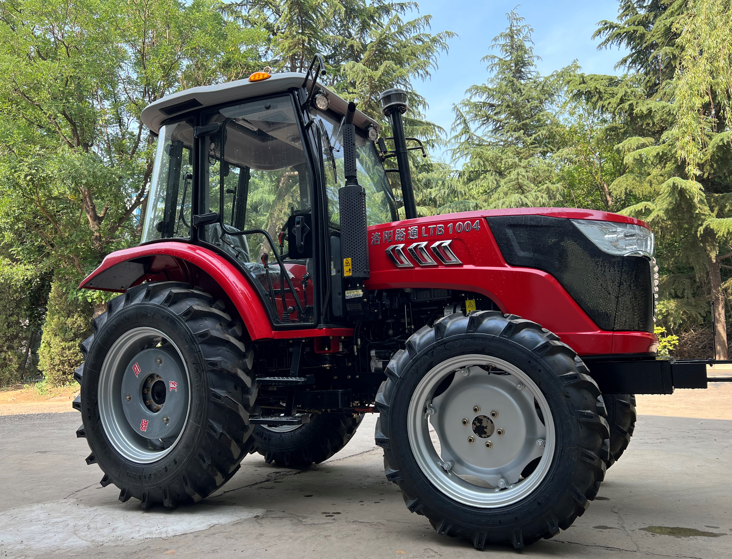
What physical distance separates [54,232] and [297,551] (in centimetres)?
1614

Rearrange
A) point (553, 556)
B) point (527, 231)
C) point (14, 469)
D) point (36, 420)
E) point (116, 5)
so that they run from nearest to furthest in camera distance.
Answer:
point (553, 556) → point (527, 231) → point (14, 469) → point (36, 420) → point (116, 5)

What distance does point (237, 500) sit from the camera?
423 centimetres

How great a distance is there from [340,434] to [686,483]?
9.17 feet

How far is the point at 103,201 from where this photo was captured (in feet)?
53.0

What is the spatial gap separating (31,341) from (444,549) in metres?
22.3

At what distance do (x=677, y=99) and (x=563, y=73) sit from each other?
32.2 feet

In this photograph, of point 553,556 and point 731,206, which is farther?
point 731,206

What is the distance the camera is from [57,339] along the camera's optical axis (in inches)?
669

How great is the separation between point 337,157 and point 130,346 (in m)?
2.02

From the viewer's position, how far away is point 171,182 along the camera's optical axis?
4.79 m

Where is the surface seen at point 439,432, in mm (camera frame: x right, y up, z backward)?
(412, -861, -3434)

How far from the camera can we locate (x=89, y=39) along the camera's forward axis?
15.5 m

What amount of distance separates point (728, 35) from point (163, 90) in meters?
14.8

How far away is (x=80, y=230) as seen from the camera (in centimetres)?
1614

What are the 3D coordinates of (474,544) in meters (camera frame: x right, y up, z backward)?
(0.53, -1.30, -3.01)

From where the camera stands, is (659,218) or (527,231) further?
(659,218)

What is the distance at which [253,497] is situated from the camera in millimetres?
4348

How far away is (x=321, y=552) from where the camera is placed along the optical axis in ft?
9.73

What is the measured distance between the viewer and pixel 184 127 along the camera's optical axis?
4719 mm

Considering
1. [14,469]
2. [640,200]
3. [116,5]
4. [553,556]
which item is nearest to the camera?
[553,556]

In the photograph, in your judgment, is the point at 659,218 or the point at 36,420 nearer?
the point at 36,420

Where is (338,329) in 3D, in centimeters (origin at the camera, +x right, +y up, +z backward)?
(-18, -33, -407)
